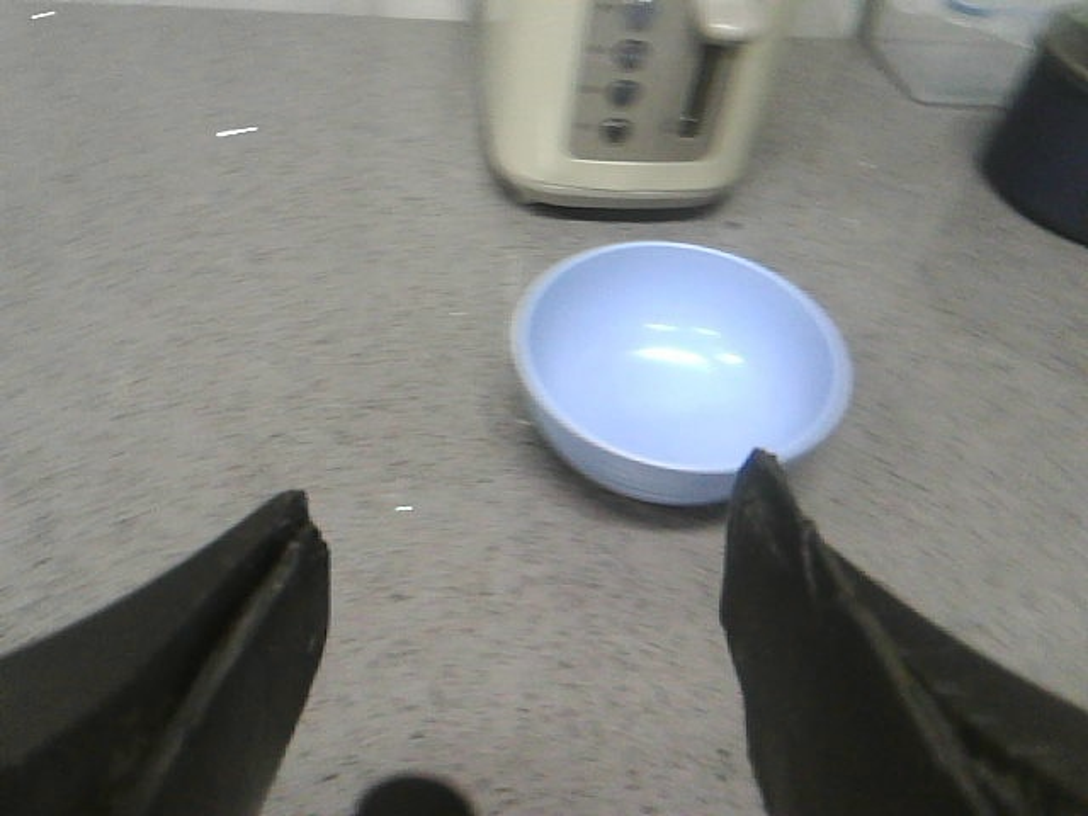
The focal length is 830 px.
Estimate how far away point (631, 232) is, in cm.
48.4
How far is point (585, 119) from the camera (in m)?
0.436
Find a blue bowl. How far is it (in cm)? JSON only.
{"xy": [670, 357], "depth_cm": 39.4}
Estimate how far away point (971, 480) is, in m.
0.371
